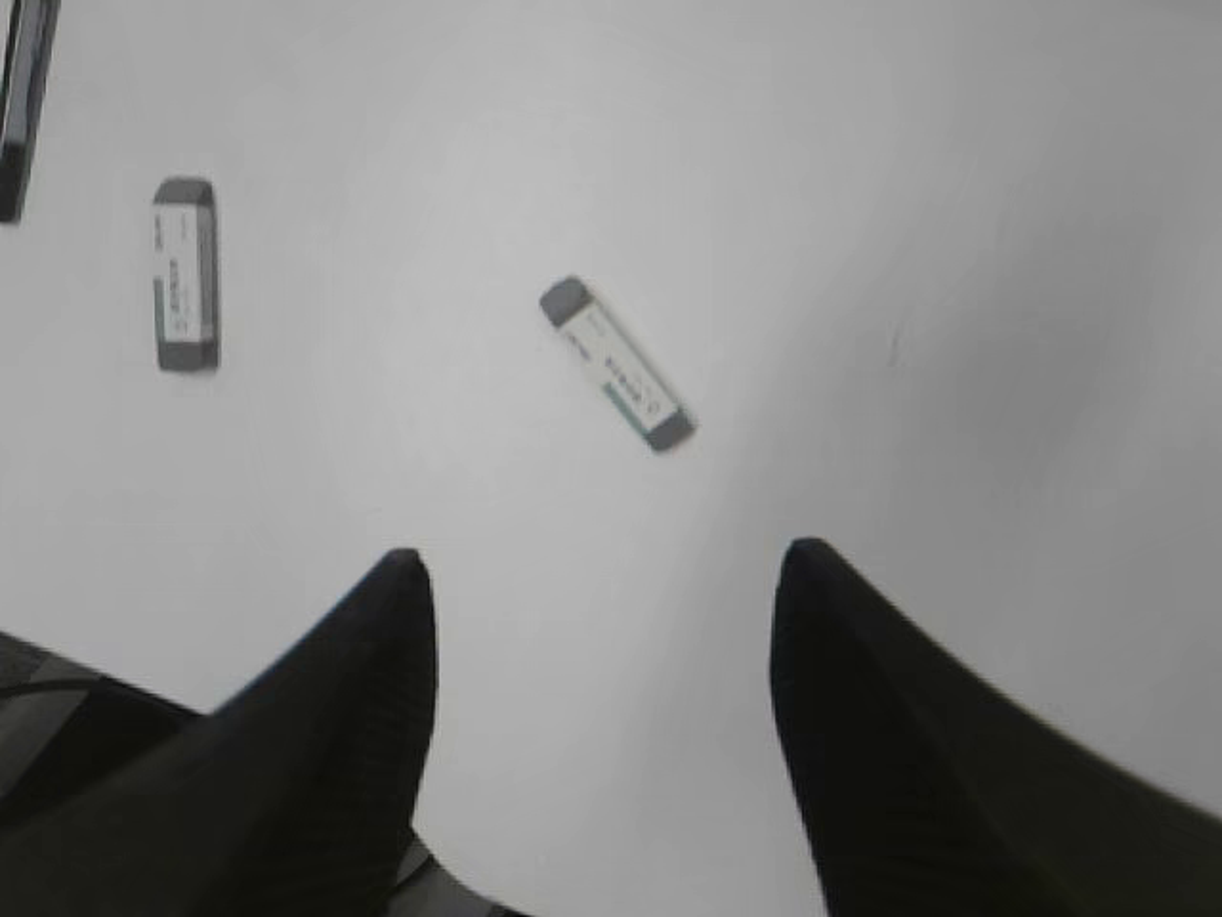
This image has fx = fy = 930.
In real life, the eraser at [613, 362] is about 0.06 metres long.
